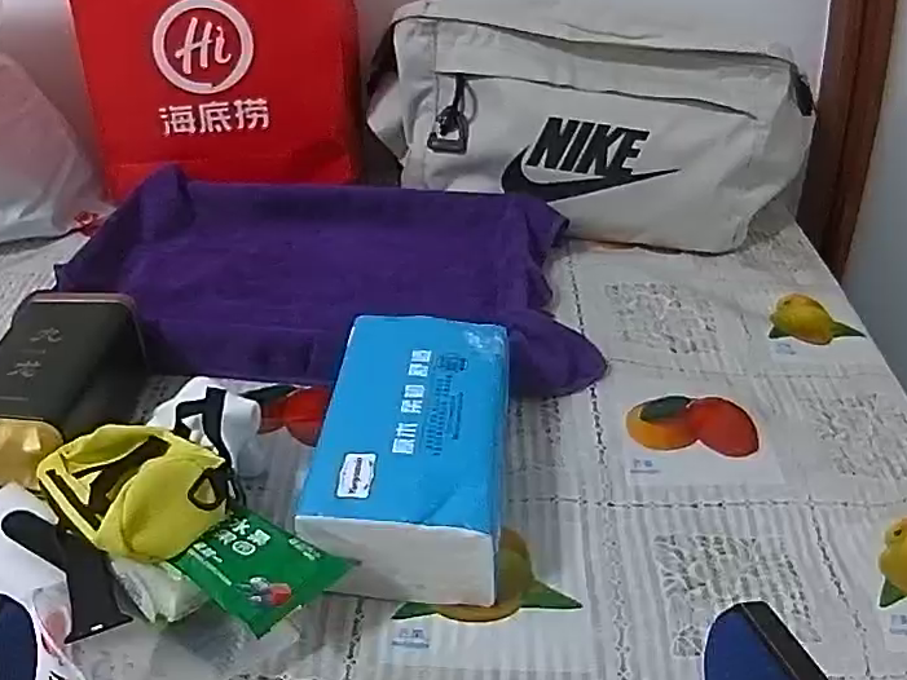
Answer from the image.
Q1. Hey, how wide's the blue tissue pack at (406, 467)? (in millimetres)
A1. 87 mm.

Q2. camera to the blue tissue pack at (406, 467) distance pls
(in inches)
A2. 14 in.

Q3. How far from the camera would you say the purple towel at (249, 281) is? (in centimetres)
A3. 60 cm.

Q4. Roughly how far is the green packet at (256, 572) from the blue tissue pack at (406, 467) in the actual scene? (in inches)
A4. 3 in.

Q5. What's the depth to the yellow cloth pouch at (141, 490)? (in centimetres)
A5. 33 cm.

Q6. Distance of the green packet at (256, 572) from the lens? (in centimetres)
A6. 33 cm.

